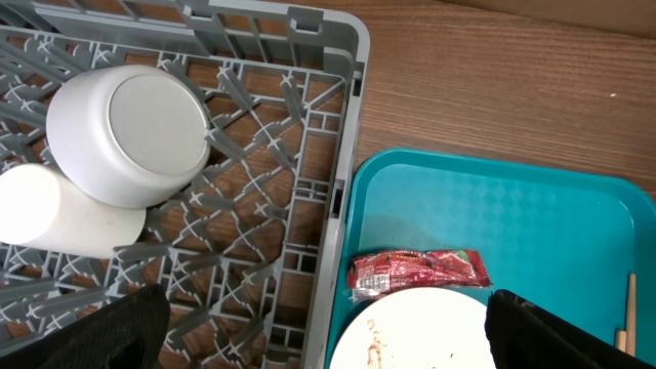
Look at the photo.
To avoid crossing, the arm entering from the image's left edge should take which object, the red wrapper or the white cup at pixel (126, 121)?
the white cup

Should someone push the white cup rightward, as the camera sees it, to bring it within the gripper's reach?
yes

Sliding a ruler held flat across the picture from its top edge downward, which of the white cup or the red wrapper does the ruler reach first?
the white cup

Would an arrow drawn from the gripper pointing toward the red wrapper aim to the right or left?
right

